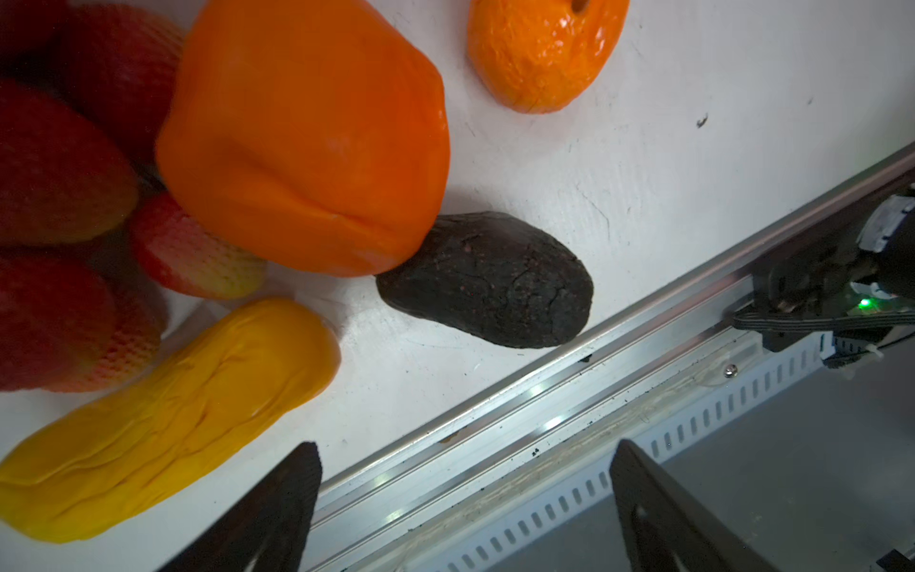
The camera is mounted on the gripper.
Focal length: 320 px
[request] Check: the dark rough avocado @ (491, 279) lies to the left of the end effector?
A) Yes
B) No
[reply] B
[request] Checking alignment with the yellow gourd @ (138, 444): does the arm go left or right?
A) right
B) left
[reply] B
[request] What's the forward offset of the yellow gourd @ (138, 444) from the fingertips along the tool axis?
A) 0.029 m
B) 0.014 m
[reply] B
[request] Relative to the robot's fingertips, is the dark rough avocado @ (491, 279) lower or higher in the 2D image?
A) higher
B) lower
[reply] A
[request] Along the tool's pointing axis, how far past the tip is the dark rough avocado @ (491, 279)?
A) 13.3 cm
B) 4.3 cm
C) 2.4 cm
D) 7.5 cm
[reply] B
